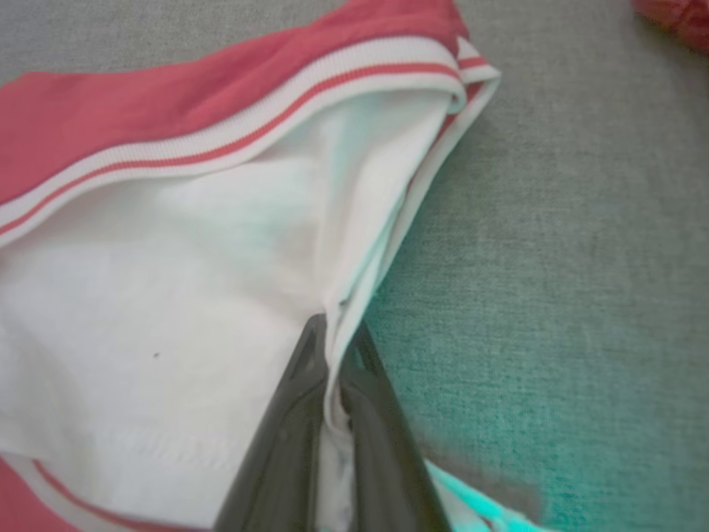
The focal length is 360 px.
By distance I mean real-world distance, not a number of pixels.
[INFO] distance from point column 490, row 479 to point column 131, row 243: 12 cm
[INFO] measured depth of point column 516, row 175: 11 cm
[INFO] point column 613, row 216 distance from viewpoint: 11 cm
[INFO] point column 490, row 479 distance from viewpoint: 9 cm
[INFO] measured distance point column 80, row 432 to point column 518, row 312: 12 cm
[INFO] point column 518, row 312 distance to camera: 10 cm
[INFO] depth reading for point column 131, row 243: 10 cm
[INFO] sensor-to-point column 80, row 432 distance: 9 cm
